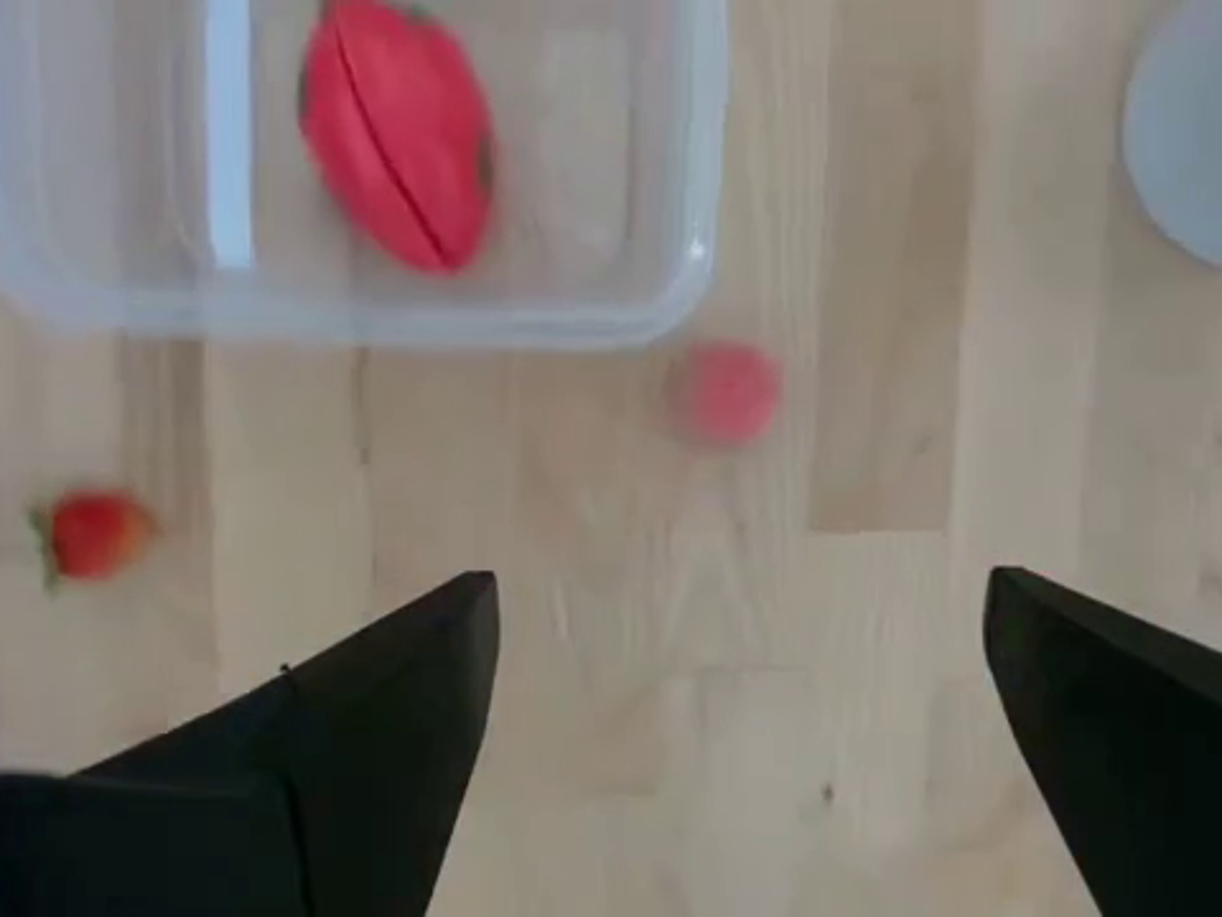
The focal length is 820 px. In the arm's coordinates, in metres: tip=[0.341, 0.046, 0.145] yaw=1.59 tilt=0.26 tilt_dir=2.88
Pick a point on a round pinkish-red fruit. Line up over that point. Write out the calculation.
Round pinkish-red fruit: at (726, 393)
Where the gripper would land: (660, 467)
Gap right in the image ≈ 0.020 m
Gap up in the image ≈ 0.024 m
Image right, in the arm's axes = (cos(yaw), sin(yaw)) = (cos(1.59), sin(1.59)) = (-0.019, 1.000)
Image up, in the arm's axes = (-sin(yaw), cos(yaw)) = (-1.000, -0.019)
Move = gap right × image right + gap up × image up = 0.020 × (-0.019, 1.000) + 0.024 × (-1.000, -0.019) = (-0.024, 0.020) m
New position = tip + move = (0.341, 0.046) + (-0.024, 0.020) = (0.317, 0.066) m
Length of the move = √((-0.024)² + 0.020²) = 0.031 m
Lined up to begin with (within 0.02 m)? 0.031 ≥ 0.02, so no
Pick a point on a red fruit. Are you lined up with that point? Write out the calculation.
Red fruit: at (393, 103)
Where the gripper would land: (660, 467)
Gap right in the image ≈ -0.068 m
Gap up in the image ≈ 0.094 m
Image right, in the arm's axes = (cos(yaw), sin(yaw)) = (cos(1.59), sin(1.59)) = (-0.019, 1.000)
Image up, in the arm's axes = (-sin(yaw), cos(yaw)) = (-1.000, -0.019)
Move = gap right × image right + gap up × image up = -0.068 × (-0.019, 1.000) + 0.094 × (-1.000, -0.019) = (-0.093, -0.070) m
New position = tip + move = (0.341, 0.046) + (-0.093, -0.070) = (0.248, -0.024) m
Length of the move = √((-0.093)² + (-0.070)²) = 0.116 m
Lined up (within 0.02 m)? 0.116 ≥ 0.02, so no
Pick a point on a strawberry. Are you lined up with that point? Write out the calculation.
Strawberry: at (92, 526)
Where the gripper would land: (660, 467)
Gap right in the image ≈ -0.164 m
Gap up in the image ≈ -0.014 m
Image right, in the arm's axes = (cos(yaw), sin(yaw)) = (cos(1.59), sin(1.59)) = (-0.019, 1.000)
Image up, in the arm's axes = (-sin(yaw), cos(yaw)) = (-1.000, -0.019)
Move = gap right × image right + gap up × image up = -0.164 × (-0.019, 1.000) + (-0.014) × (-1.000, -0.019) = (0.017, -0.164) m
New position = tip + move = (0.341, 0.046) + (0.017, -0.164) = (0.358, -0.118) m
Length of the move = √(0.017² + (-0.164)²) = 0.165 m
Lined up (within 0.02 m)? 0.165 ≥ 0.02, so no
